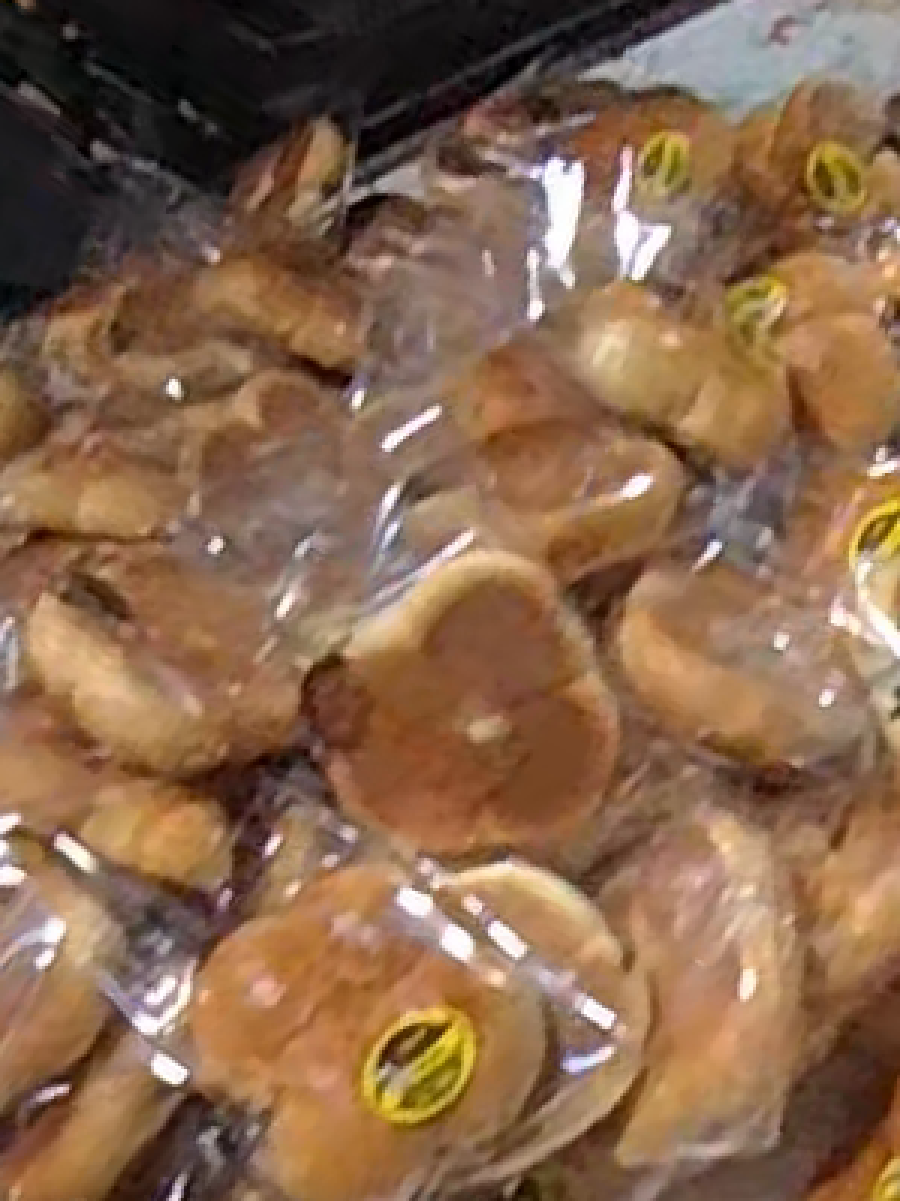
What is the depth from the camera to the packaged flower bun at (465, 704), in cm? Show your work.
Opposite edges: (307, 704), (618, 704)
Actual size across the line of sight ≈ 12.1 cm
Apparent size = 618 - 307 = 311 px
Focal length ≈ 1890 px
Depth = focal length * actual size / apparent size = 1890 * 12.1 / 311 = 73.5 cm
